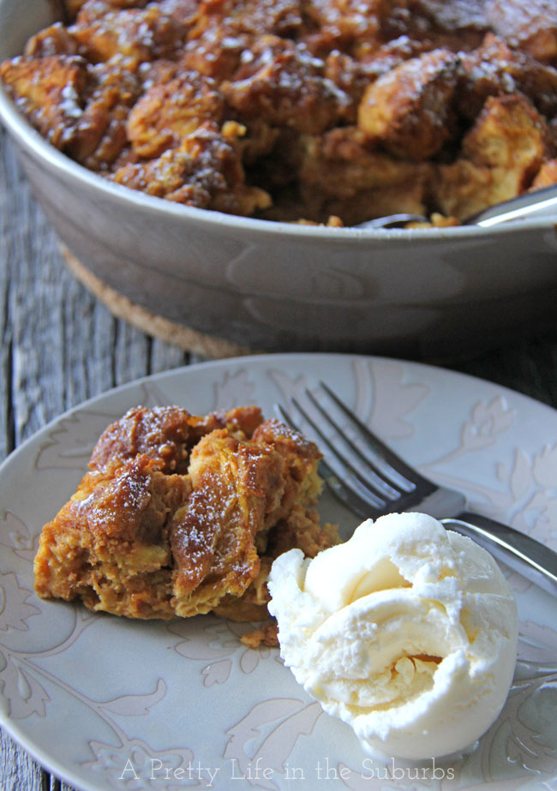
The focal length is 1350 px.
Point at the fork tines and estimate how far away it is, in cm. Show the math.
Location: (355, 458)
Edges: (293, 398), (403, 509)
Size in pixels = √((403 - 293)² + (509 - 398)²) = 156 px
True size ≈ 4.2 cm
Distance from the camera = focal length · true size / size in pixels = 1350 · 4.2 / 156 = 36.3 cm
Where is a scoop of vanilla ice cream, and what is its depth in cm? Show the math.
Location: (400, 633)
Edges: (292, 549), (498, 712)
Size in pixels = √((498 - 292)² + (712 - 549)²) = 263 px
True size ≈ 5.5 cm
Distance from the camera = focal length · true size / size in pixels = 1350 · 5.5 / 263 = 28.2 cm
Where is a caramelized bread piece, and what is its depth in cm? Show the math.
Location: (183, 514)
Edges: (37, 571), (317, 463)
Size in pixels = √((317 - 37)² + (571 - 463)²) = 300 px
True size ≈ 7.0 cm
Distance from the camera = focal length · true size / size in pixels = 1350 · 7.0 / 300 = 31.5 cm
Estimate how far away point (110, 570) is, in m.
0.308
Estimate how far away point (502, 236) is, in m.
0.358
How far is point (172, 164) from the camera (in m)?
0.390
